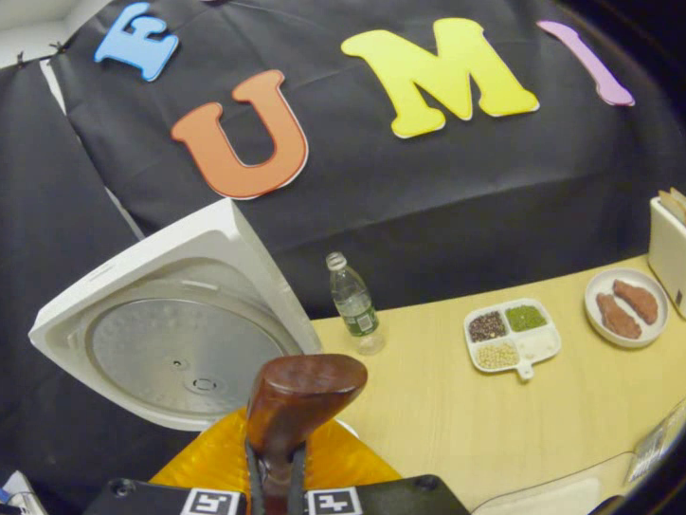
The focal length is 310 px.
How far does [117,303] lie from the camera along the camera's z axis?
0.511ft

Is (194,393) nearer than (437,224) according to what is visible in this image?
Yes

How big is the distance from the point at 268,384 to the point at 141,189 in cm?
81.2

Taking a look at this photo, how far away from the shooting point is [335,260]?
49.9 centimetres

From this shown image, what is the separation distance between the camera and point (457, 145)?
22.11 inches

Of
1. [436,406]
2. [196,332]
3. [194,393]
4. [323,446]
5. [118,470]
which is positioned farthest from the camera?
[118,470]

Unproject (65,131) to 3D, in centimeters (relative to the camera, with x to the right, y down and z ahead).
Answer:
(-74.4, -45.9, 52.5)

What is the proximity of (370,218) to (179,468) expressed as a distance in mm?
626

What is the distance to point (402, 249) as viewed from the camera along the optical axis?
66.8 cm

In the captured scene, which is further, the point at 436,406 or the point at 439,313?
the point at 439,313

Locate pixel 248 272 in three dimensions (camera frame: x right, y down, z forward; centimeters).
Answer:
(-5.0, 0.9, 15.5)

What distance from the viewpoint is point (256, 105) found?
1.924ft

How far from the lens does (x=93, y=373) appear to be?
7.19 inches

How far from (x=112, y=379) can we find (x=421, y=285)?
63.0 centimetres

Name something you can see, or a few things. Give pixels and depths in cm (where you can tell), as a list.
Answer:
- brown wooden spoon [301,393]: 6.9 cm
- open rice cooker lid [173,342]: 18.2 cm
- white toaster [679,252]
- water bottle [352,297]
- wooden table [495,423]: 32.7 cm

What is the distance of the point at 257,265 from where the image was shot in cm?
15.5

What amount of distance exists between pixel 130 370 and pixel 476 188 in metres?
0.664

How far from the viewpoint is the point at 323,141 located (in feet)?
1.999
